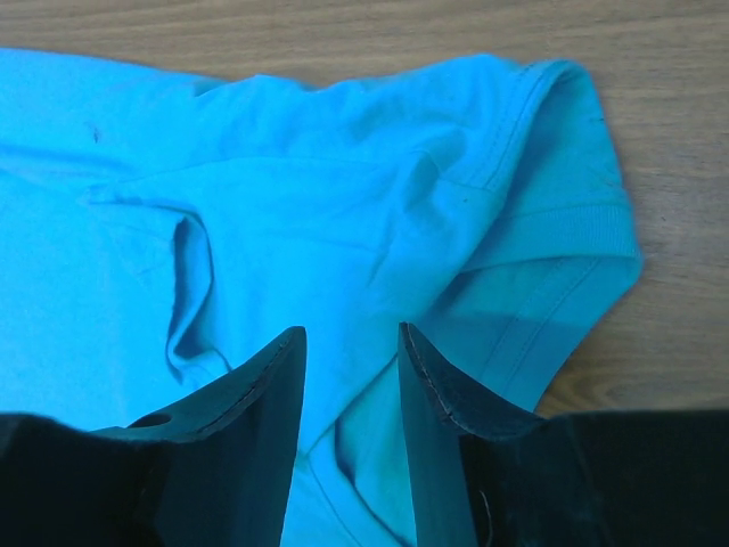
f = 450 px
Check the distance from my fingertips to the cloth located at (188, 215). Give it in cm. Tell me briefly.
About 11.4 centimetres.
